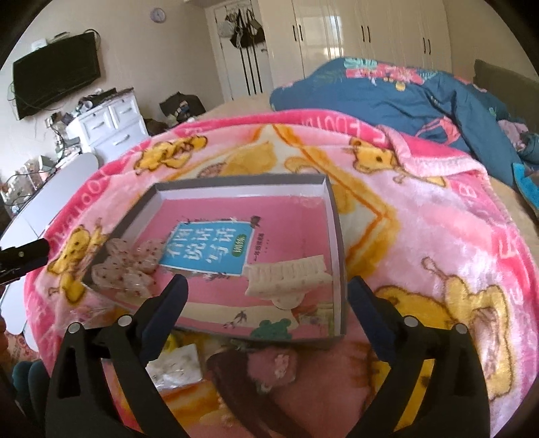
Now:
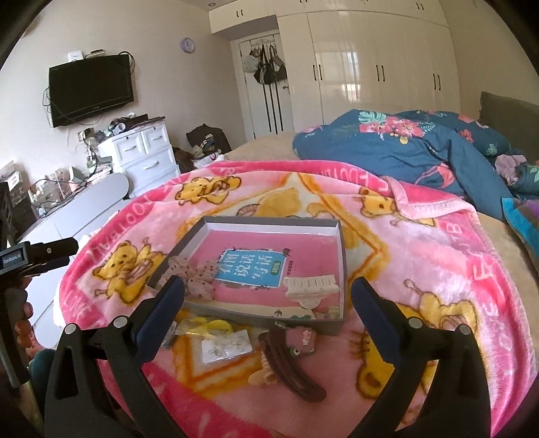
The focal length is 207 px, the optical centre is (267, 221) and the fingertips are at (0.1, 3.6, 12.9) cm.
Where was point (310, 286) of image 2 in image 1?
[284, 279]
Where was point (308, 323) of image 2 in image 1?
[284, 342]
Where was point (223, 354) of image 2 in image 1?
[164, 381]
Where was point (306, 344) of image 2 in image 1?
[280, 376]
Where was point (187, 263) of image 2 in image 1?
[128, 247]
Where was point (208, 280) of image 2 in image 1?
[149, 269]
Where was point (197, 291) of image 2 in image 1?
[134, 286]
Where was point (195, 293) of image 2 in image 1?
[132, 289]
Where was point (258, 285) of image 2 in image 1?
[214, 273]
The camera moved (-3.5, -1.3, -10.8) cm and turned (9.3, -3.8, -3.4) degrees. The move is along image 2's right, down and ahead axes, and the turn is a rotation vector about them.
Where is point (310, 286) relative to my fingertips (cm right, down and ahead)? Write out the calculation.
In image 1: (284, 279)
Lens distortion: too large to triangulate
Depth by eye ≈ 26.6 cm
Right of the camera ≈ 5.7 cm
Down from the camera ≈ 8.8 cm
Offset = (right, down, depth) − fingertips = (5.7, 8.8, 26.6) − (0.1, 3.6, 12.9) = (5.6, 5.2, 13.7) cm
If I closed now, would that point be between the fingertips? no
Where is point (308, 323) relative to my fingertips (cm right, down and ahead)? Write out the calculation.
In image 1: (284, 342)
Lens distortion: noticeable, but triangulation still works here
Corrected for the turn = (284, 342) rotated by (-9.3, 3.8, 3.4) degrees = (292, 395)
Parallax in y = 395 − 323 = 72 px
Pixels from centre = 395 − 221 = 174 px
Depth = (focal length × move down − pixels from centre × move ahead) ÷ parallax = (207 × (-1.3) − 174 × (-10.8)) ÷ 72 = (-269.1 − (-1879.2)) ÷ 72 = 1610.1 ÷ 72 = 22.4 cm
Right of the camera ≈ 4.9 cm
Down from the camera ≈ 12.3 cm
Offset = (right, down, depth) − fingertips = (4.9, 12.3, 22.4) − (0.1, 3.6, 12.9) = (4.8, 8.7, 9.5) cm
If I closed now, would that point be between the fingertips? no
